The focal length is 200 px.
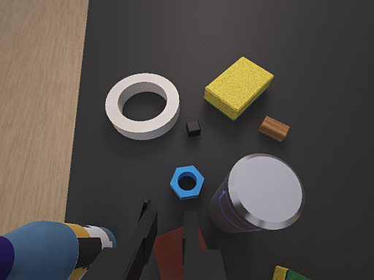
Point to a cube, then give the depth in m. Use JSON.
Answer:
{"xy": [192, 128], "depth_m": 0.286}

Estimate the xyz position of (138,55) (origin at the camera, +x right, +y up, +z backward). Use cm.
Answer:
(-9.4, 16.3, -37.9)

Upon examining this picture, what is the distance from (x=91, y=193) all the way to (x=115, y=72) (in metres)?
0.221

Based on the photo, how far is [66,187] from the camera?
110.1cm

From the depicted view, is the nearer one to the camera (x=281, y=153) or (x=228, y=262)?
(x=228, y=262)

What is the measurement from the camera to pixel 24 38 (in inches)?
65.22

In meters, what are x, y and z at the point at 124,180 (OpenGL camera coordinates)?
(-0.086, -0.056, -0.270)

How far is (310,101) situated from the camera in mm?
334

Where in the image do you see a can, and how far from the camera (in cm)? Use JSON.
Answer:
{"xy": [258, 196], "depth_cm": 13.0}

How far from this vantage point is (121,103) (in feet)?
1.040

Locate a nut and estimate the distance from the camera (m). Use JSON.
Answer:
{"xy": [185, 172], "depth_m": 0.260}

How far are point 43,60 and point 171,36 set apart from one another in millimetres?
1630

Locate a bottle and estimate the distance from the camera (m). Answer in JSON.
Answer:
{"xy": [51, 251], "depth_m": 0.127}

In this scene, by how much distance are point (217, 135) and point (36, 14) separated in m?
2.368

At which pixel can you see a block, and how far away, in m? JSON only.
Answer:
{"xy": [172, 253], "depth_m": 0.192}

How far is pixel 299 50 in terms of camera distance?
1.276 feet

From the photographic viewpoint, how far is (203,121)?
0.313 meters

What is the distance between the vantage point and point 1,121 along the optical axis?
1.291 metres

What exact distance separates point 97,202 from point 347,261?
12.36 inches

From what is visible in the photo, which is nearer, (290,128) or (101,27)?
(290,128)

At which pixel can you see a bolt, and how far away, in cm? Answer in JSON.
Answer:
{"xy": [144, 207], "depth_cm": 24.8}

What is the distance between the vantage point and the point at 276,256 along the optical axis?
23.1 centimetres
